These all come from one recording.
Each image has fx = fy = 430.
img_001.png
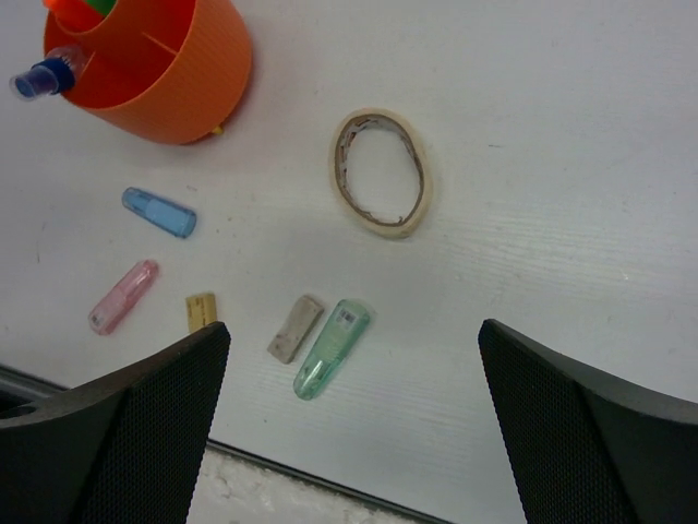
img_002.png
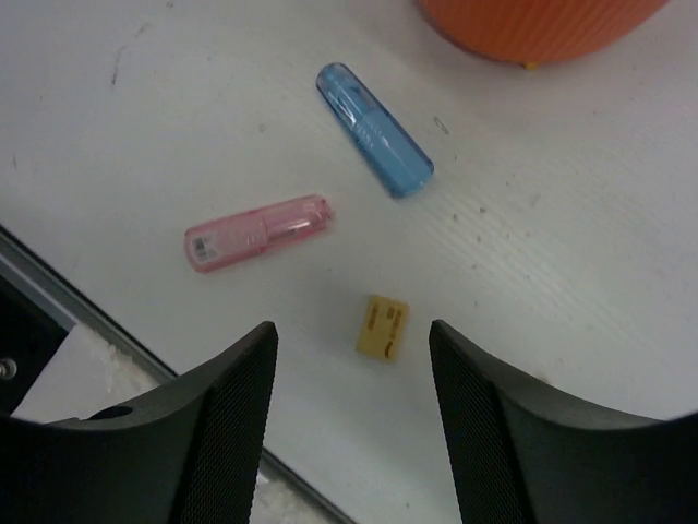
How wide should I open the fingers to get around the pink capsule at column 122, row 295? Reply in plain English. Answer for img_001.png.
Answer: The physical width of the pink capsule at column 122, row 295 comes out to 0.026 m.
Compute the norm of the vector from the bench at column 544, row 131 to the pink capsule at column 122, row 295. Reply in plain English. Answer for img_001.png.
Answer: The direct distance between the bench at column 544, row 131 and the pink capsule at column 122, row 295 works out to 0.383 m.
